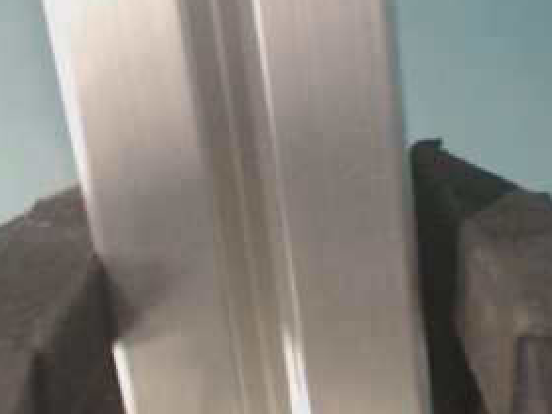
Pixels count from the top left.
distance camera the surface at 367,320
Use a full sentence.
Looking through the camera, the surface at 367,320 is about 11.8 cm away.
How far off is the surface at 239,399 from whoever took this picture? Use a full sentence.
Looking through the camera, the surface at 239,399 is about 12.2 cm away.
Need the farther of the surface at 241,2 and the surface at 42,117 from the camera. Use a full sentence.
Measured from the camera, the farther of the surface at 241,2 and the surface at 42,117 is the surface at 42,117.
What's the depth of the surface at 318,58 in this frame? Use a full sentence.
Relative to the camera, the surface at 318,58 sits at a depth of 11.0 cm.
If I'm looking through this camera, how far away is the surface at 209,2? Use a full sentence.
The depth of the surface at 209,2 is 10.9 cm.
